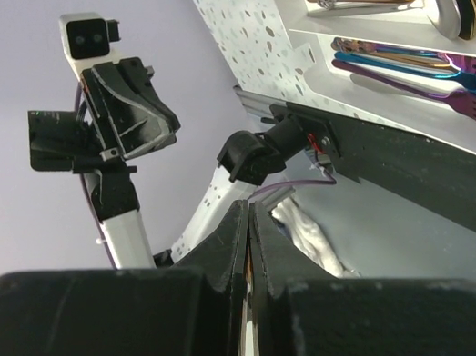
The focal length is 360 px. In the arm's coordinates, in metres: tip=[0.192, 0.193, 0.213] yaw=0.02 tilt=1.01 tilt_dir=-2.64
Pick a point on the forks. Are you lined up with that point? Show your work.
Forks: at (447, 75)
Spot straight below the gripper: right of the image
Offset right in the image: about -0.004 m
Offset up in the image: about -0.101 m
Image right, in the arm's axes = (cos(yaw), sin(yaw)) = (cos(0.02), sin(0.02)) = (1.000, 0.020)
Image up, in the arm's axes = (-sin(yaw), cos(yaw)) = (-0.020, 1.000)
Move = offset right * image right + offset up * image up = -0.004 * (1.000, 0.020) + (-0.101) * (-0.020, 1.000) = (-0.002, -0.101) m
Target = tip + move = (0.192, 0.193) + (-0.002, -0.101) = (0.190, 0.092) m
Length of the move = sqrt((-0.002)^2 + (-0.101)^2) = 0.101 m
Lined up (within 0.02 m)? 0.101 >= 0.02, so no
